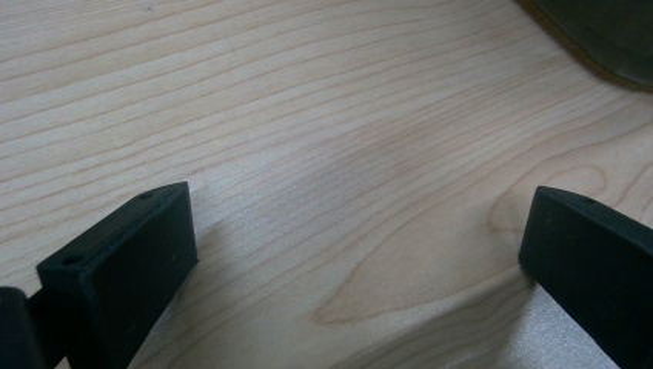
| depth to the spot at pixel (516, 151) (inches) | 4.5 |
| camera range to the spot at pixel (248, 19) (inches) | 5.5 |
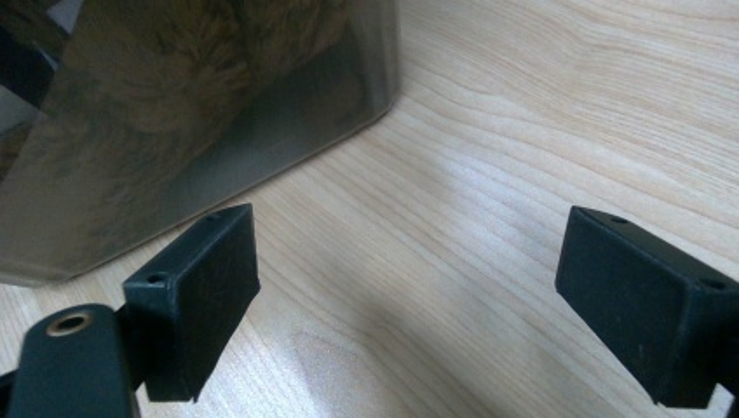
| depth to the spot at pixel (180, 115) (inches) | 5.0 |
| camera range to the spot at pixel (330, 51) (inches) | 5.3 |
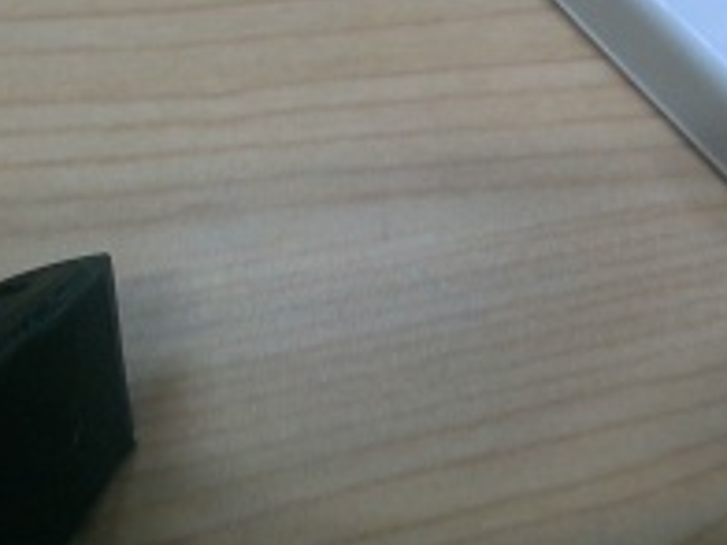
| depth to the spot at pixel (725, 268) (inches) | 4.1 |
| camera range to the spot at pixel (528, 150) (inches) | 4.5 |
